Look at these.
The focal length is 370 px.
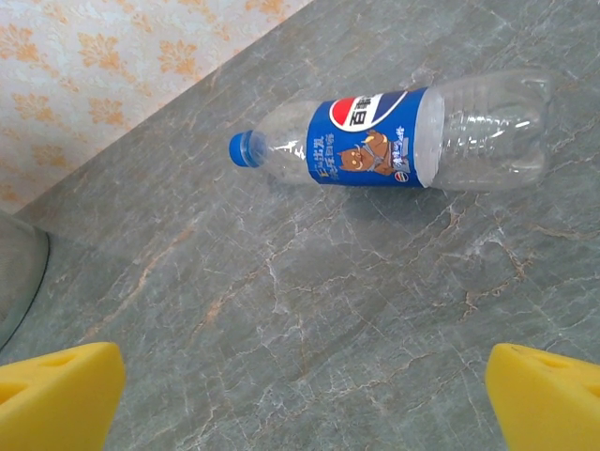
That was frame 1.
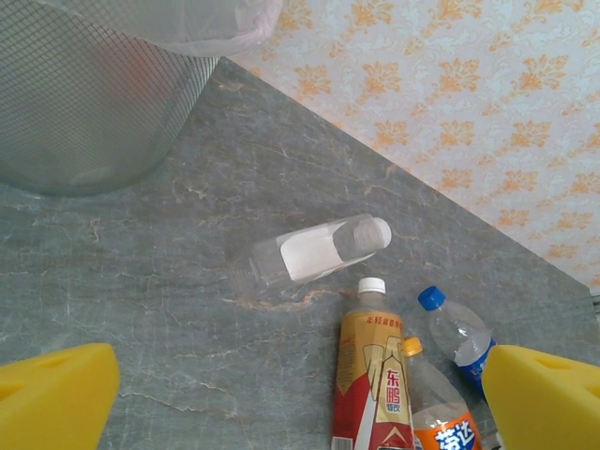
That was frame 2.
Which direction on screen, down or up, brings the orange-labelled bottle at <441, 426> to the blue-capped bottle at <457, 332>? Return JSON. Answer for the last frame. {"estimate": "up"}
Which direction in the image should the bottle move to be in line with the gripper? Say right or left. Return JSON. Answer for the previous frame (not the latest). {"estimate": "left"}
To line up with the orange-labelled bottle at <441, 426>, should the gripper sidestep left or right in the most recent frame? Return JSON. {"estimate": "right"}
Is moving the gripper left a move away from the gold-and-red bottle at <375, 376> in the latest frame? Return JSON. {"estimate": true}
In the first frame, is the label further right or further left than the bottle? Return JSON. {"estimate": "left"}
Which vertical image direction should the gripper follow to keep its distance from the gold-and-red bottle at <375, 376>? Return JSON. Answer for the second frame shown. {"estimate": "up"}
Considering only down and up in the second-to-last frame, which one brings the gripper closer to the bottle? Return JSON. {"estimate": "up"}
